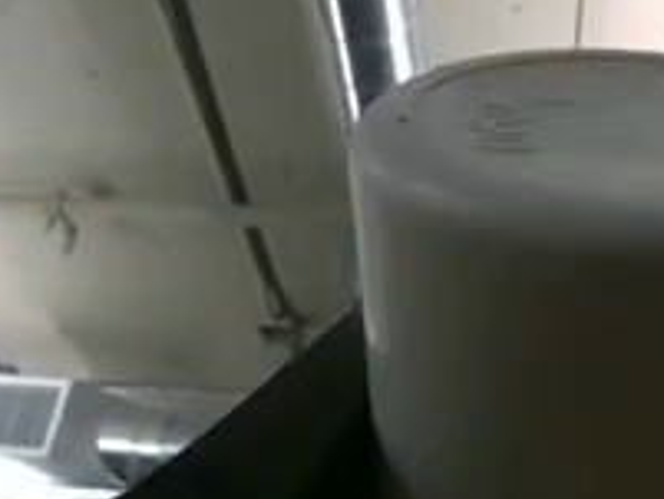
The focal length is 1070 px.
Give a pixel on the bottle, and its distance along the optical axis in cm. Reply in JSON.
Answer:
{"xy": [619, 391], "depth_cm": 6.8}

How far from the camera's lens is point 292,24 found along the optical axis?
101.54 inches

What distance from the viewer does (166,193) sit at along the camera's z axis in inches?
125.50

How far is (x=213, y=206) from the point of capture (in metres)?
3.198

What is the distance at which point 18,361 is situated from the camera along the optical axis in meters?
4.100

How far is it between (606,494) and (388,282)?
0.82 inches

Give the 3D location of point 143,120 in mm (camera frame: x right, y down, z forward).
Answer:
(-495, -350, 2949)

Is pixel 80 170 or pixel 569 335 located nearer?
pixel 569 335

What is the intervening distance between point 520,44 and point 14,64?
1307 millimetres

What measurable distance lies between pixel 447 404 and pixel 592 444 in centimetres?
1.0

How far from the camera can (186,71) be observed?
275.4 centimetres

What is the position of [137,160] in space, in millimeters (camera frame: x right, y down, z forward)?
(-534, -254, 3082)

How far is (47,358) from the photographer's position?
13.282ft

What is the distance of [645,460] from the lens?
7.0 centimetres

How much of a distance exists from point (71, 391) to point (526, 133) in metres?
3.859

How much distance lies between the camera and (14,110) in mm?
2997

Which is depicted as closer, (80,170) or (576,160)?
(576,160)
